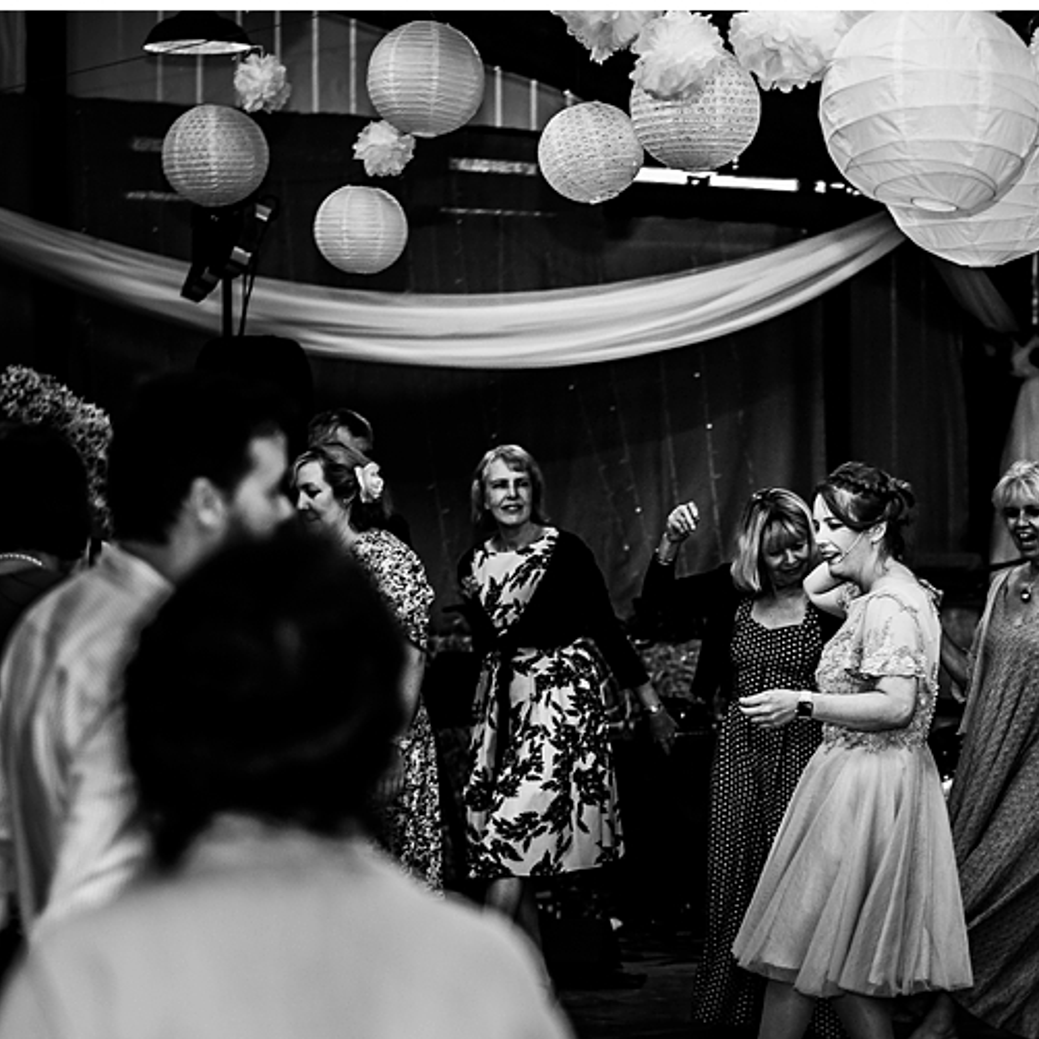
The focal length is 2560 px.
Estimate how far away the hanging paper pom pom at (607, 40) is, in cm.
584.0
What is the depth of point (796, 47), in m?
5.26
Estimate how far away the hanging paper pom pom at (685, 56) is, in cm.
568.4
